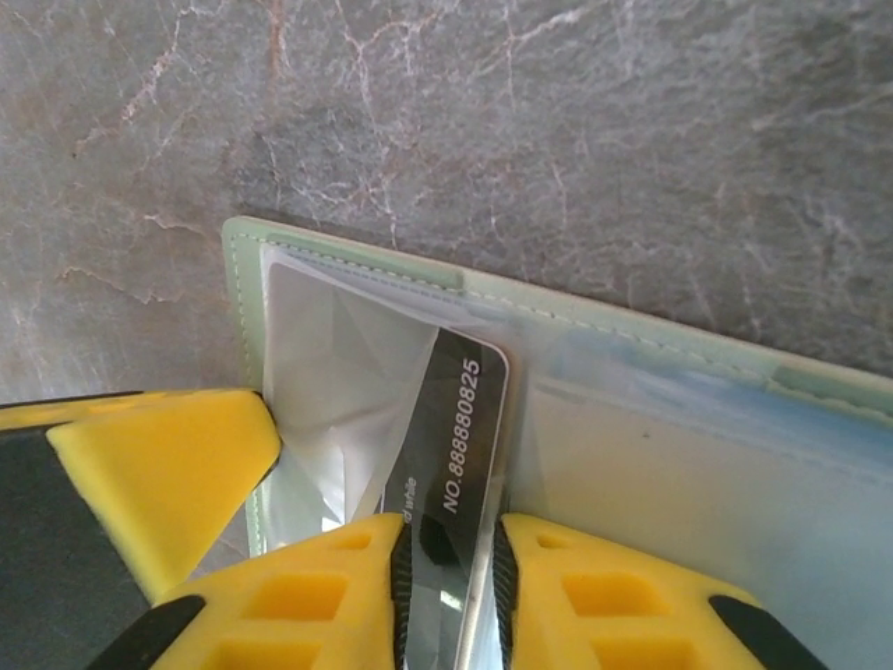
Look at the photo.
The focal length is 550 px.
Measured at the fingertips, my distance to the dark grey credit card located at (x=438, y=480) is 1 cm.
